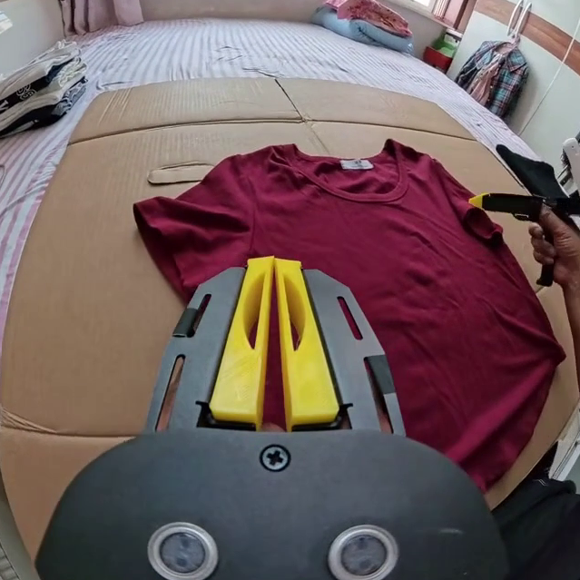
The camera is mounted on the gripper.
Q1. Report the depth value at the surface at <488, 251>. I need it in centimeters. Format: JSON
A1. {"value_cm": 36.9}

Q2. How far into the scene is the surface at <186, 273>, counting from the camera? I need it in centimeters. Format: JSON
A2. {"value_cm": 25.5}

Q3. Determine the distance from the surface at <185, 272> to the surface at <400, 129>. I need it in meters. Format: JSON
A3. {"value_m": 0.612}

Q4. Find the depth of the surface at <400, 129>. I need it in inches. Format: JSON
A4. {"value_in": 20.9}

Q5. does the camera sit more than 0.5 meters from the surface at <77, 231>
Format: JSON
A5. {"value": false}

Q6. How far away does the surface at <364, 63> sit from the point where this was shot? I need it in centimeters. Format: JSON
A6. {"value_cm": 85.6}

